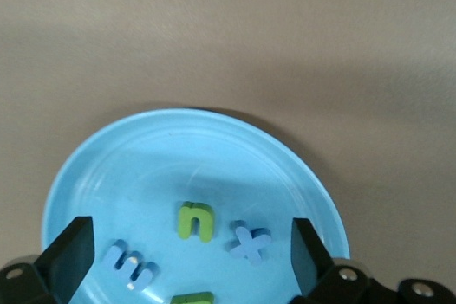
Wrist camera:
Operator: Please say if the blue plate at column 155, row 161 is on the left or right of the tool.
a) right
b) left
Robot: b)
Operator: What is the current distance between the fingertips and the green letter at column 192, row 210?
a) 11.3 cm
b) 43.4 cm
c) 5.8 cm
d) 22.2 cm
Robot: c)
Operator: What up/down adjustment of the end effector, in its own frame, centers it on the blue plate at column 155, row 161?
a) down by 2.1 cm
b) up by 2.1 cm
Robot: b)
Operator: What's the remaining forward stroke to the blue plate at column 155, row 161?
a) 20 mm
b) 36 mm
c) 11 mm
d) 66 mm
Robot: d)
